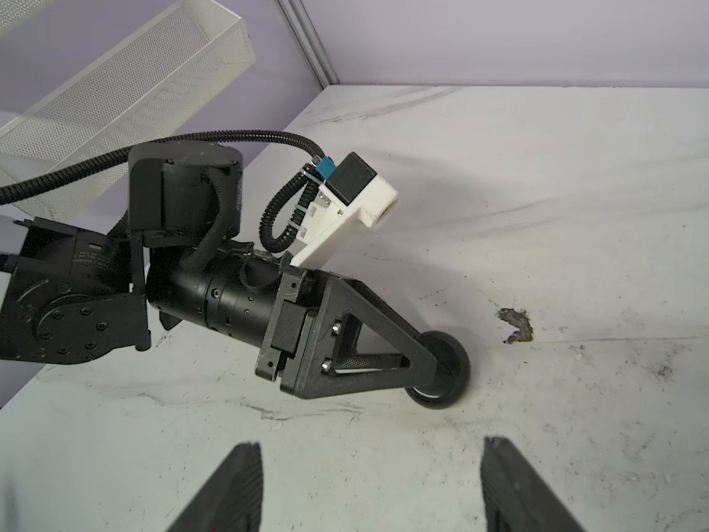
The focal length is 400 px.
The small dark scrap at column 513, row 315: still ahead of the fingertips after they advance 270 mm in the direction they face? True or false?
false

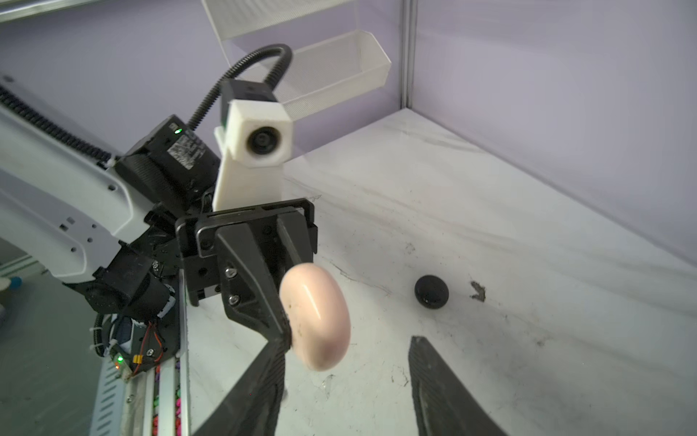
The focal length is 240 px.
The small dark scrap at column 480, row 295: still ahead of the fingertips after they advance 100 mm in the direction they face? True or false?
true

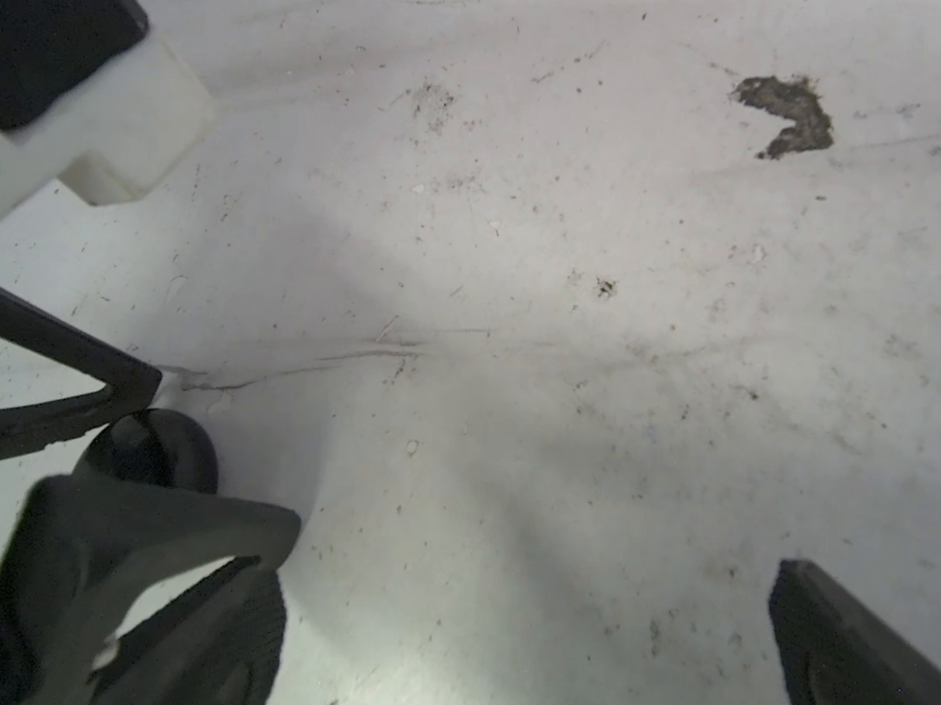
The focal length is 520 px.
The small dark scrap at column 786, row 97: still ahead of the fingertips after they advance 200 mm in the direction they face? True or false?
false

